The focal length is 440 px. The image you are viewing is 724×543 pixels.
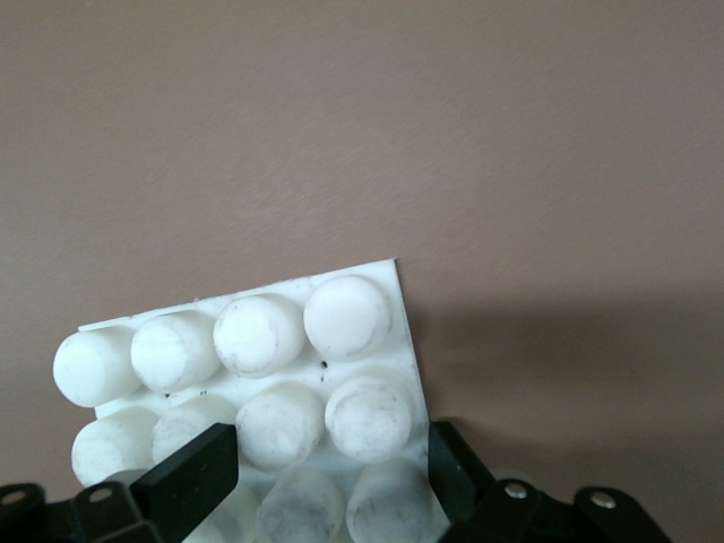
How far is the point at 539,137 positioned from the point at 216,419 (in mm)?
145

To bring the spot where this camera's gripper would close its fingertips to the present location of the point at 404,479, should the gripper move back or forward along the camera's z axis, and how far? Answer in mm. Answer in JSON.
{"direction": "back", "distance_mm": 24}

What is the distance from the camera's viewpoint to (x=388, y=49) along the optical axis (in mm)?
155

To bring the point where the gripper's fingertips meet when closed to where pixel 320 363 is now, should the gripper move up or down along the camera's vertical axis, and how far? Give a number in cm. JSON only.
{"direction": "up", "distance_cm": 2.8}

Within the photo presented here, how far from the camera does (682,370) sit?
139 millimetres

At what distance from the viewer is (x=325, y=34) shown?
0.160m

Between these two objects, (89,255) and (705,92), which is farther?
(89,255)

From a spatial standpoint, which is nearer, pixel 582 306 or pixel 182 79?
pixel 582 306

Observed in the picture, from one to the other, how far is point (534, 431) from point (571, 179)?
0.085 m

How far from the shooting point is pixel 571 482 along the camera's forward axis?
0.145 metres

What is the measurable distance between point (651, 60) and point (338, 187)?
0.110 m

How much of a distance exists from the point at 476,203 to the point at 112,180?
145 millimetres

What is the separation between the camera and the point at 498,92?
0.487 feet

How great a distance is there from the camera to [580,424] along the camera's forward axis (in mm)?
144

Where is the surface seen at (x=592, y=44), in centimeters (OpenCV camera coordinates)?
(7.5, -7.5, 14.3)

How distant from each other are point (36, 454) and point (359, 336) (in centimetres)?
15.7

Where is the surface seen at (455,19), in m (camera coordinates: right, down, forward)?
(0.031, -0.088, 0.151)

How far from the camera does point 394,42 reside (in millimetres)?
155

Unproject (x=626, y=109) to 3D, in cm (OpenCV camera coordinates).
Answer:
(8.5, -5.3, 14.1)

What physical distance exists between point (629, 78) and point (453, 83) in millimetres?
56

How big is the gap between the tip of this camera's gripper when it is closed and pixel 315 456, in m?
0.012

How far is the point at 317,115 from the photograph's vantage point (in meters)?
0.160

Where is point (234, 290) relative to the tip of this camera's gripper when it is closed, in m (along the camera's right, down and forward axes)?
(-0.039, -0.053, 0.004)

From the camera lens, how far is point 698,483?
0.453ft
